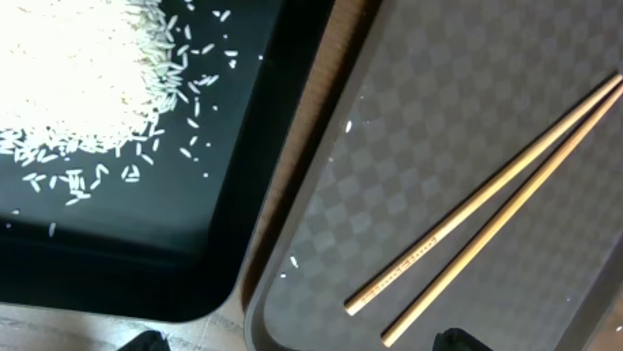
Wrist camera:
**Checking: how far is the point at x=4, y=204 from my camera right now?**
196 millimetres.

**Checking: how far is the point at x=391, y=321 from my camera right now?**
300 millimetres.

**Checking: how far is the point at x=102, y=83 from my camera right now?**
196 millimetres.

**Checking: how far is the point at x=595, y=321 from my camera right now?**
366 millimetres.

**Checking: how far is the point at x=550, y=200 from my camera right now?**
320 millimetres.

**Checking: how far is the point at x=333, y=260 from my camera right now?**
269 millimetres.

